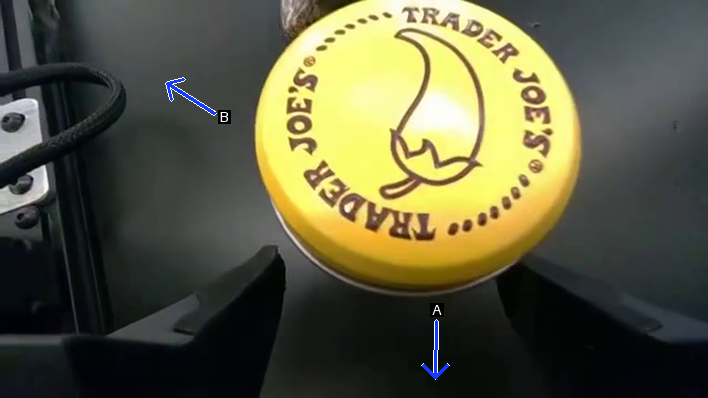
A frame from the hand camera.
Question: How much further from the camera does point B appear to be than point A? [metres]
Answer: about 0.045 m

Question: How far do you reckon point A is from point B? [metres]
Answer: about 0.192 m

